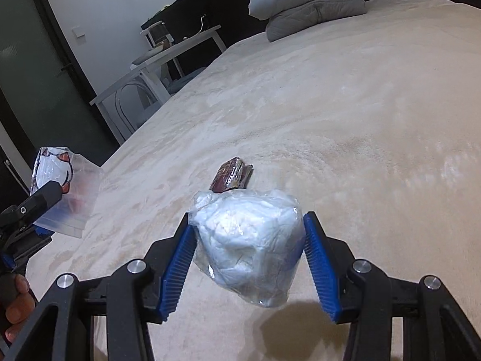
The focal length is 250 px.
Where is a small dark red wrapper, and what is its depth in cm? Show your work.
Pixel: (232, 175)
Edges: (217, 170), (247, 185)
Span in the image = √((247 - 217)² + (185 - 170)²) = 34 px
Actual span ≈ 4.7 cm
Depth = focal length · actual span / span in the image = 250 · 4.7 / 34 = 34.6 cm
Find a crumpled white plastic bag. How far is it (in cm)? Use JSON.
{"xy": [247, 242], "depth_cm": 9.1}
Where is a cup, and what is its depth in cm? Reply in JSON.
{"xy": [63, 185], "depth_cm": 16.5}
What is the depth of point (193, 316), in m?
0.198
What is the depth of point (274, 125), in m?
0.420
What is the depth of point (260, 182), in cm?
31.9
